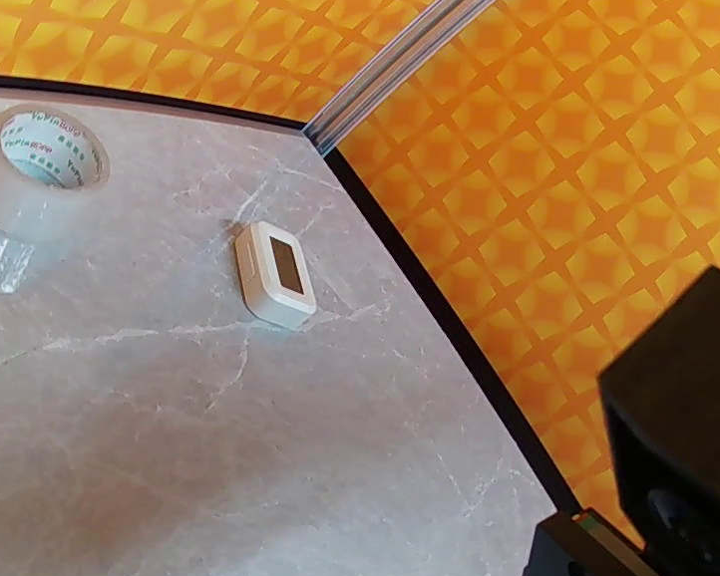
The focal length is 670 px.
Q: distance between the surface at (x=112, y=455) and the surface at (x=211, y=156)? Roughly 34.7 cm in a straight line.
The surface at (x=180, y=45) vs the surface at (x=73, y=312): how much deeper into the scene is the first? The surface at (x=180, y=45) is farther by 21.4 cm.
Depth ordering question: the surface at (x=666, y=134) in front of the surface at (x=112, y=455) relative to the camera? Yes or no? no
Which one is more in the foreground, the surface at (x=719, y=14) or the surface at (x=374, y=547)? The surface at (x=374, y=547) is the nearer one.
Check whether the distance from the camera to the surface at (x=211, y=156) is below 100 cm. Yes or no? yes
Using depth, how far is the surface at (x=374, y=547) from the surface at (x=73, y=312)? Around 25.4 cm, point to point.
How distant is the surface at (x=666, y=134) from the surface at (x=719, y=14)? About 16.7 cm apart.
